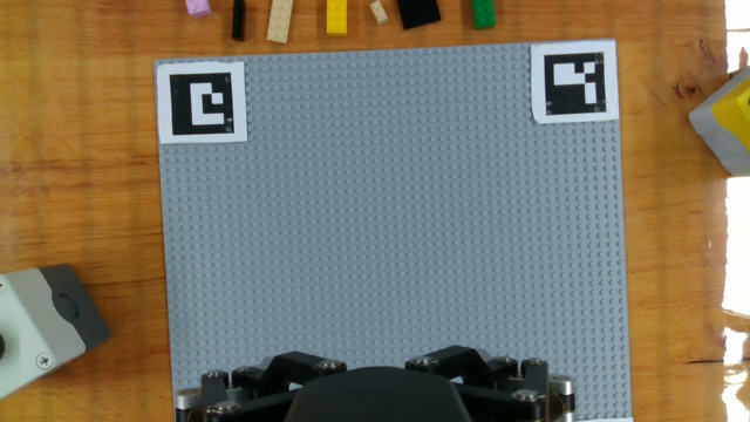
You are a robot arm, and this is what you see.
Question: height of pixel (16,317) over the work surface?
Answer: 0.095 m

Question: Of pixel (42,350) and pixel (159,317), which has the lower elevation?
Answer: pixel (159,317)

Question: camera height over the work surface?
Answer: 0.444 m

